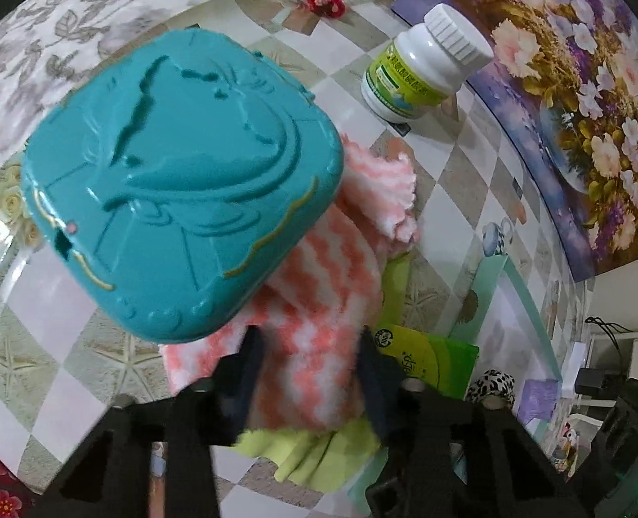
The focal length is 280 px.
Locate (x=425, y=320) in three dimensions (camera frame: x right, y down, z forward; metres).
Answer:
(0.078, 0.045, 0.188)

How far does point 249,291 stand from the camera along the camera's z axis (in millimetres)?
63

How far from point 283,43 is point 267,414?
9.75 inches

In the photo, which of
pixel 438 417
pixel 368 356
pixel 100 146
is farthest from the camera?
pixel 368 356

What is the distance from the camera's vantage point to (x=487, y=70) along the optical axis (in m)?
0.252

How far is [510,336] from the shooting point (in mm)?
234

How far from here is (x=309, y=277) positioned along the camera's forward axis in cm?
11.6

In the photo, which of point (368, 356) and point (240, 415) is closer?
point (240, 415)

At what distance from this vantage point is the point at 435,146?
21.9 centimetres

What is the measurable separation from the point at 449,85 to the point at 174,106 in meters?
0.174

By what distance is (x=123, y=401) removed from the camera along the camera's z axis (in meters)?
0.063

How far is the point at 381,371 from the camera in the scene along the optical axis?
87mm

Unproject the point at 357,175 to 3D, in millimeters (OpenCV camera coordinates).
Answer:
(20, -42, 136)

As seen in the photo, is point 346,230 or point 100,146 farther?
point 346,230

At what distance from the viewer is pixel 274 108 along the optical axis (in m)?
0.063

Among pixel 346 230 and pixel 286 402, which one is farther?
pixel 346 230

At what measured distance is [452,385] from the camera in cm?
11.6

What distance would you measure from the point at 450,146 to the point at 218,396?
10.61 inches

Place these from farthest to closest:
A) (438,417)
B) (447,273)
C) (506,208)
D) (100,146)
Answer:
1. (506,208)
2. (447,273)
3. (438,417)
4. (100,146)

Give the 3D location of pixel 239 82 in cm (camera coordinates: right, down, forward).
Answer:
(-2.0, -4.7, 6.0)

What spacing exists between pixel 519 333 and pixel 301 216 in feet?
1.005

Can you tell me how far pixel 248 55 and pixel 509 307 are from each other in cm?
30.1

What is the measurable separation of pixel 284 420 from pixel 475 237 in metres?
0.219
